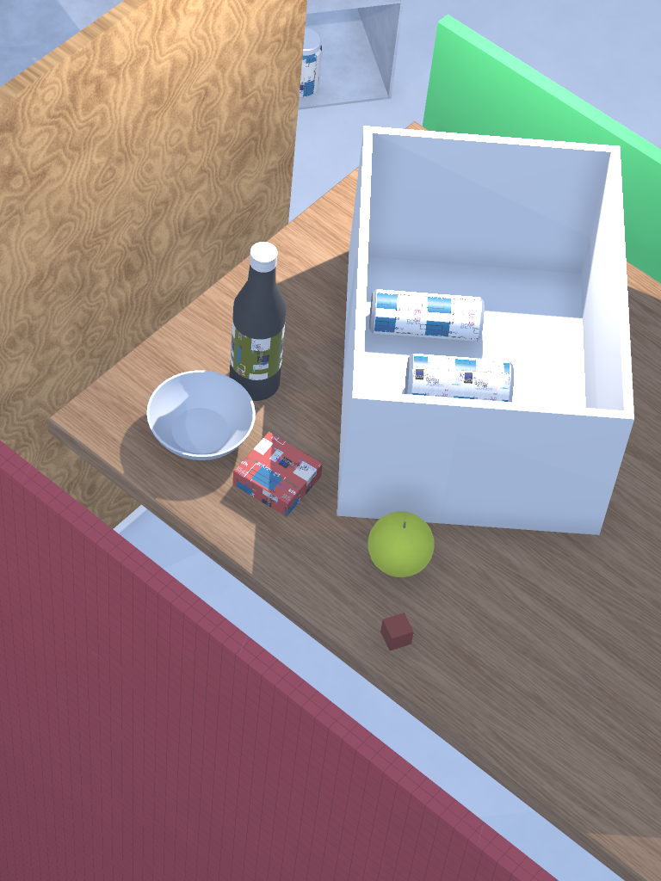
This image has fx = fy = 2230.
Query: Guess how far the box near column 277, row 474 is from the lens. Report lengths in feet. Answer in JSON.
Result: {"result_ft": 8.3}
Query: how far away is the cube near column 397, row 631 from the camera in this shot
Report lengths in feet. Answer in JSON.
Result: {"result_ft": 7.9}
Query: Give the depth of pixel column 168, row 723 relative to the camera. Report lengths in feet. Answer in JSON.
Result: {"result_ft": 6.5}
Query: Camera-wise, pixel column 604, row 425 or pixel column 178, row 175, which is closer? Answer in JSON.
Result: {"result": "pixel column 604, row 425"}
Query: In this picture, how far from the camera is the bottle near column 258, row 326? Report lengths in feet. Answer in JSON.
Result: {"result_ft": 8.2}
